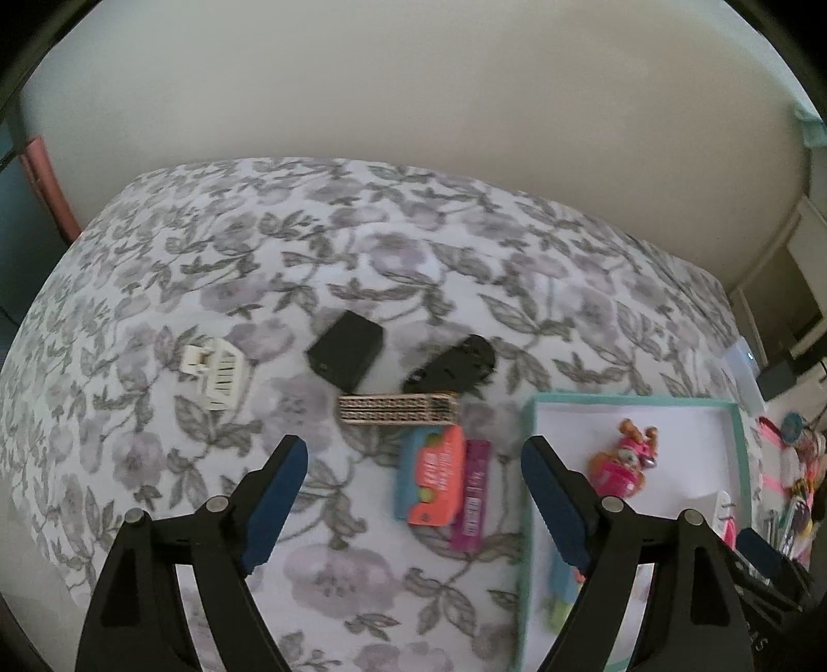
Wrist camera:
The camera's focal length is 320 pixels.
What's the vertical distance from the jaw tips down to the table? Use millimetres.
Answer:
91 millimeters.
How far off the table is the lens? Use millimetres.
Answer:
222 millimeters.
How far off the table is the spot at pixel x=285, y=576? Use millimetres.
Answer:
0 millimeters.
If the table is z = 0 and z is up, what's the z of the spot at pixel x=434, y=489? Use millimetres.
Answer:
20 millimeters.
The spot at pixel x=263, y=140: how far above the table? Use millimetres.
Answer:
23 millimeters.
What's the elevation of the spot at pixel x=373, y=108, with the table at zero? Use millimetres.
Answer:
77 millimeters.
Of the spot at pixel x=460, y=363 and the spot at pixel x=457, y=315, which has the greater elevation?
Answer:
The spot at pixel x=460, y=363.
